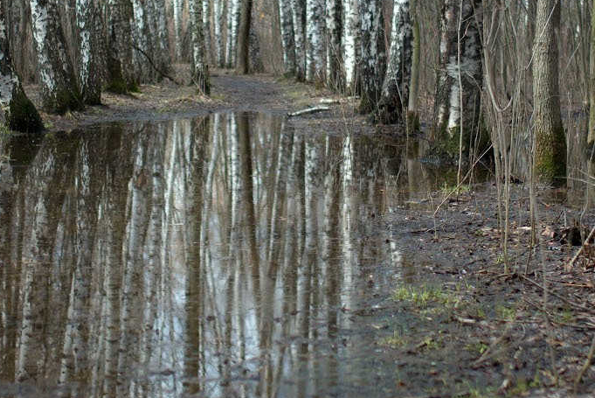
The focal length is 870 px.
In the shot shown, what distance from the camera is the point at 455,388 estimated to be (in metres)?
2.84

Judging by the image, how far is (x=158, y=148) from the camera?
30.3 feet

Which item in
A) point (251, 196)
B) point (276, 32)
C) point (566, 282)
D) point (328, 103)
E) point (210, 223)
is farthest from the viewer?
point (276, 32)

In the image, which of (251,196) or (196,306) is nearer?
(196,306)

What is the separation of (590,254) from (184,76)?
18.7 meters

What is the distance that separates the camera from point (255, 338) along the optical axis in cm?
329

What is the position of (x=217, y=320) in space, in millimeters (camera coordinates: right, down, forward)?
(-317, 475, 3479)

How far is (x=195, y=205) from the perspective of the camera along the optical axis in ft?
19.5

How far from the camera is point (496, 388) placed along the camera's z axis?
282cm

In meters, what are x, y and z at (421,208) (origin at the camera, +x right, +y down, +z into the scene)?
(0.84, 0.06, 5.92)

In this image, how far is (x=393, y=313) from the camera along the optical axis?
11.9ft

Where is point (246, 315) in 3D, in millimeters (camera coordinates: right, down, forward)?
(-204, 465, 3556)

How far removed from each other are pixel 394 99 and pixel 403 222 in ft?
18.3

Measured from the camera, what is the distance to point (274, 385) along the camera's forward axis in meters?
2.86

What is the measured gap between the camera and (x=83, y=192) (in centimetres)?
639

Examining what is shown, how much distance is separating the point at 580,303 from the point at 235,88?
56.2 feet

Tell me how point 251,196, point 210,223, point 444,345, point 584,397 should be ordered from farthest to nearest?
point 251,196 > point 210,223 > point 444,345 > point 584,397

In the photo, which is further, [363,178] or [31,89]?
[31,89]

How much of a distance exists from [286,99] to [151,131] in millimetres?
6210

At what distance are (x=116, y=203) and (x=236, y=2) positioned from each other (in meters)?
24.1

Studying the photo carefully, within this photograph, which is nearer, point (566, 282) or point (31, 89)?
point (566, 282)

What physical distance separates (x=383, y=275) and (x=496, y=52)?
1592 millimetres

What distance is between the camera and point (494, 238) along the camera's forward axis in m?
4.99
